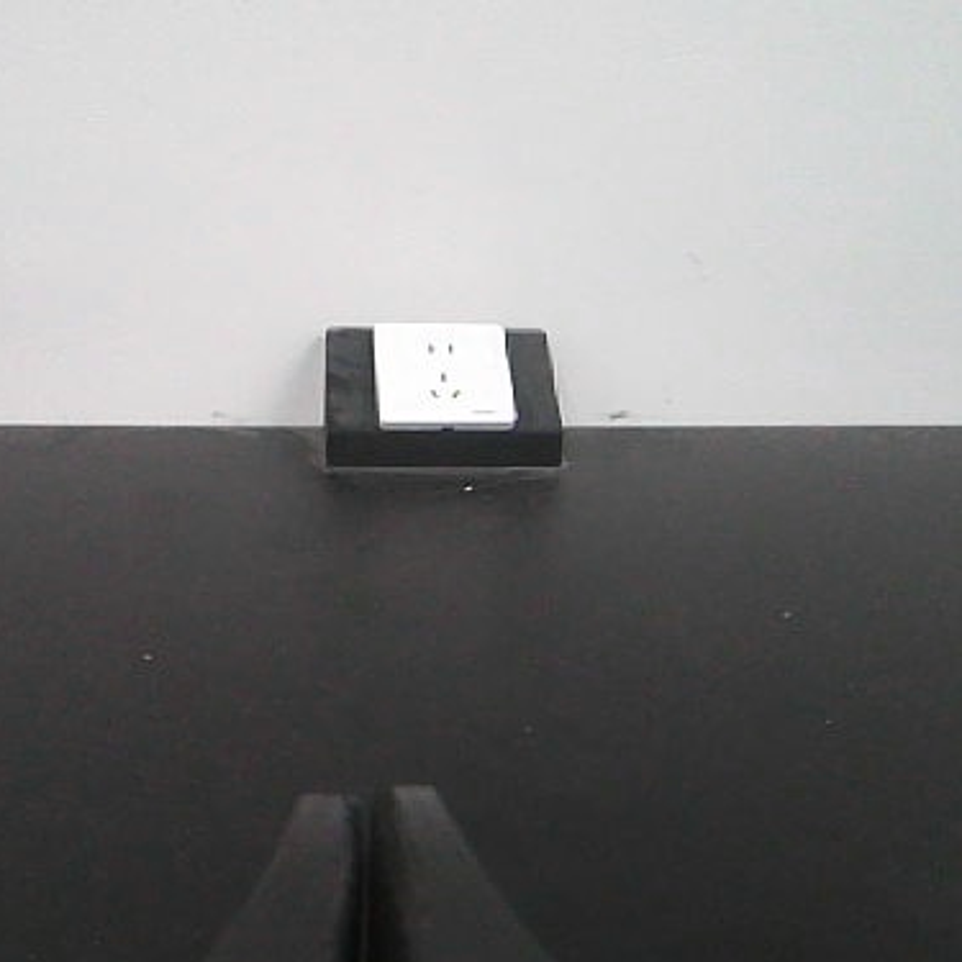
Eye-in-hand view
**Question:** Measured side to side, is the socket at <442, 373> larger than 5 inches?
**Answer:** No

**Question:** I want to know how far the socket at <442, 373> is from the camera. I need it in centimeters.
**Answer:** In camera coordinates, the socket at <442, 373> has a depth of 78.3 centimeters.

